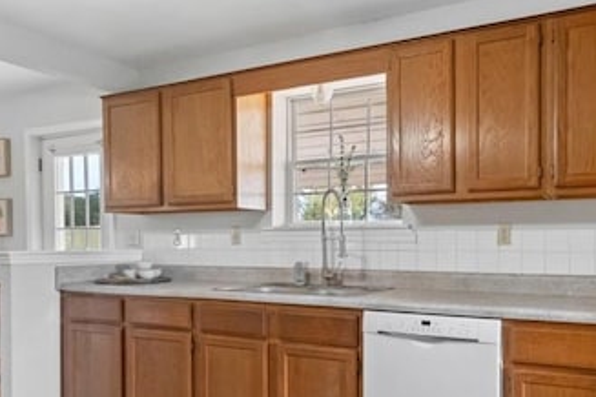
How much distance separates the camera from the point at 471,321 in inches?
85.2

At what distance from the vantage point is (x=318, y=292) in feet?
9.60

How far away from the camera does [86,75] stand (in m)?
4.06

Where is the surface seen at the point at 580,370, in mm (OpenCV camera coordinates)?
(1062, 644, 1939)

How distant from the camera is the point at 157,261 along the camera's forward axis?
13.7ft

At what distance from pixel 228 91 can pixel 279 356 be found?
5.32 ft

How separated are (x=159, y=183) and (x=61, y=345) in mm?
1196

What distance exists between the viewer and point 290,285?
11.3 feet

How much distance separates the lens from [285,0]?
314 cm

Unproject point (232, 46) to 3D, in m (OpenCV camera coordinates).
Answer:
(-0.40, -0.96, 3.85)

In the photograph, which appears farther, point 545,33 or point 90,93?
point 90,93

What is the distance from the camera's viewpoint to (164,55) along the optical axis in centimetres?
409

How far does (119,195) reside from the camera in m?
3.98

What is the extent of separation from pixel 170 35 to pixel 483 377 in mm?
2783

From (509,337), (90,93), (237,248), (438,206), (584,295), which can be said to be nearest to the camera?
(509,337)

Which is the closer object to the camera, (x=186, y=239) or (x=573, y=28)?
(x=573, y=28)

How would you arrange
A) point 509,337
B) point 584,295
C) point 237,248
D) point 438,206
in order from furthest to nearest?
point 237,248 > point 438,206 > point 584,295 > point 509,337

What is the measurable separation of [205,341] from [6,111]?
11.4ft

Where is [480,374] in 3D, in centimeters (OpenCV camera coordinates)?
(73, 71, 212)

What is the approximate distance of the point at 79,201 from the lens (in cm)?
487

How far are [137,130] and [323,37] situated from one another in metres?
1.37

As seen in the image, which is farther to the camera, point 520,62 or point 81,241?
point 81,241

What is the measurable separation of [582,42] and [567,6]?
458mm
